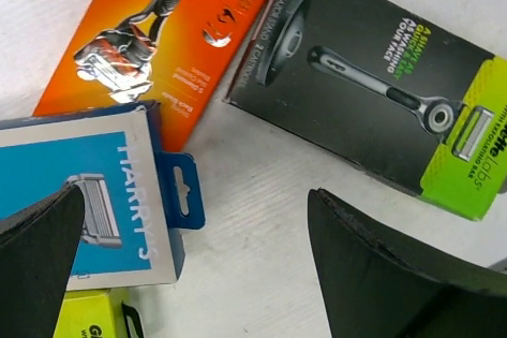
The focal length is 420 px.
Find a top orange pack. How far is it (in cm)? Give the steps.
Position in the image: (178, 1)
Edges: (91, 3), (220, 74)
Apparent span = √((220 − 91)² + (74 − 3)²) = 147 px
Actual span ≈ 9.7 cm
Depth = focal length × actual span ÷ apparent span = 420 × 9.7 ÷ 147 = 27.7 cm
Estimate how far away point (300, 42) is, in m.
0.25
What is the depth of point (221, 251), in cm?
32.1
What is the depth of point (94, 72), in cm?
28.0
